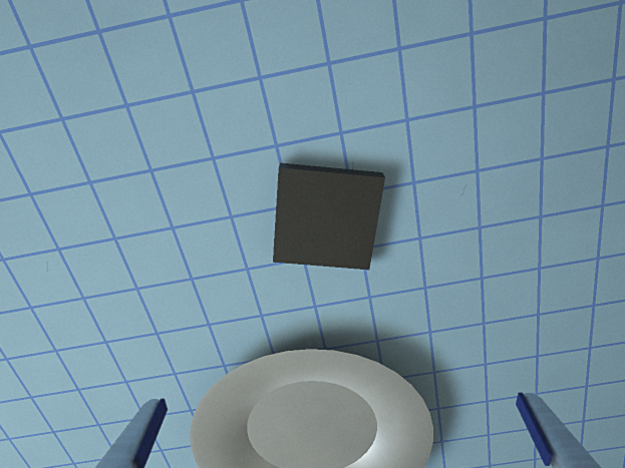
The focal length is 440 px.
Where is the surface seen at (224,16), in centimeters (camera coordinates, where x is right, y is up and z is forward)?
(-3.4, 8.5, 17.0)

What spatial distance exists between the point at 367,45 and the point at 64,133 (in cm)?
13.4

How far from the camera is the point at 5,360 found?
24.4 cm

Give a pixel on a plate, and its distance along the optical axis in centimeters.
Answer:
[311, 418], 25.7 centimeters

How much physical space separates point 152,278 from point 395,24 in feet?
0.532

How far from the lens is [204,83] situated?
0.594 feet

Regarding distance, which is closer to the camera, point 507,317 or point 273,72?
point 273,72

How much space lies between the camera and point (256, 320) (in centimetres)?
23.2

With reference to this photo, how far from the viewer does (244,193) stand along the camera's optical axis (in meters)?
0.201

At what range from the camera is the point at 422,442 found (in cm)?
25.2

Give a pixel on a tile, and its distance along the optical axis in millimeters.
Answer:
(326, 215), 198 millimeters

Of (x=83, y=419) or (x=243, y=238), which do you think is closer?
(x=243, y=238)

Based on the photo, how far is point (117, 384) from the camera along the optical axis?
0.251 metres

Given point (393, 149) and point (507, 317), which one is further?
point (507, 317)

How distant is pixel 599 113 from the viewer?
0.185 m

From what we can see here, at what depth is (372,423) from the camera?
0.259 m

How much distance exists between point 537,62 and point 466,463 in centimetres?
24.2

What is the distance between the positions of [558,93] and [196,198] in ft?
0.540

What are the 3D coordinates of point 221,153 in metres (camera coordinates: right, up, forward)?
(-0.040, 0.036, 0.193)
